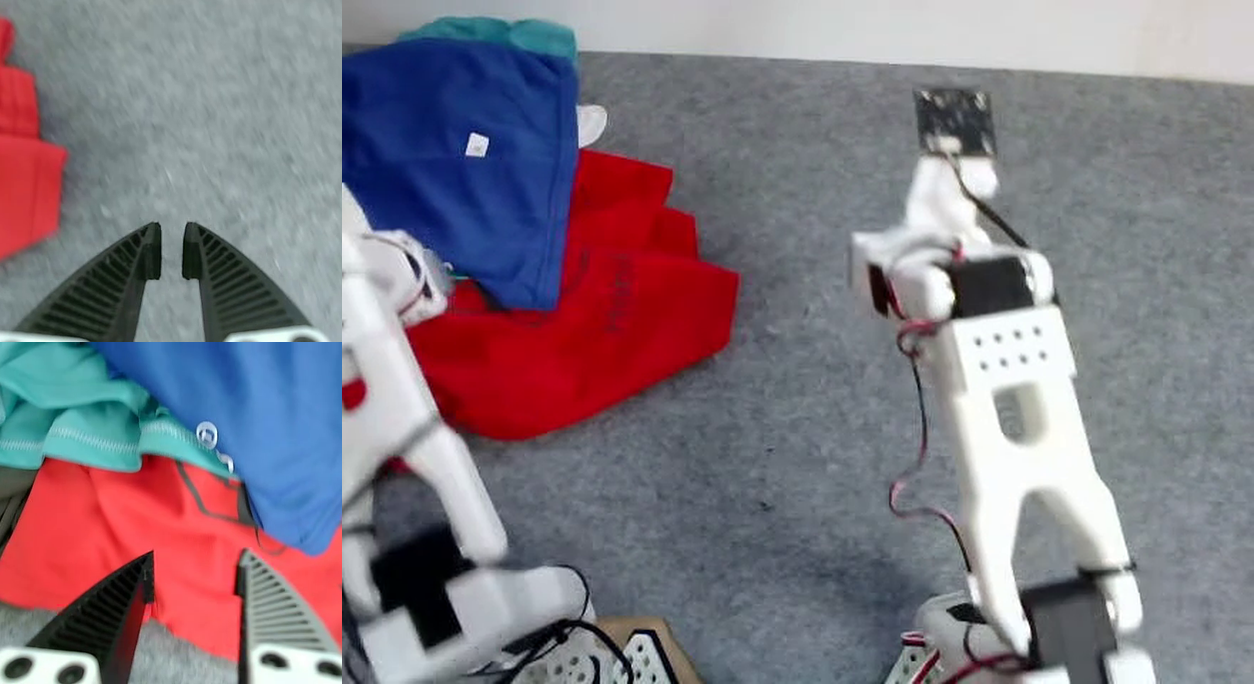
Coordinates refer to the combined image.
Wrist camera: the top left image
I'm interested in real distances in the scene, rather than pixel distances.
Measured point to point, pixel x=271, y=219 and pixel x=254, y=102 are 90 millimeters apart.
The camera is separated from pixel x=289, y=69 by 271 millimeters.
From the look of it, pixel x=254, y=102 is 270 millimeters from the camera.
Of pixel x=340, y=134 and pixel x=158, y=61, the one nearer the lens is pixel x=340, y=134.
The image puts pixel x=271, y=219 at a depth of 250 millimeters.
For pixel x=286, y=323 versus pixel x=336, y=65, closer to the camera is pixel x=286, y=323.
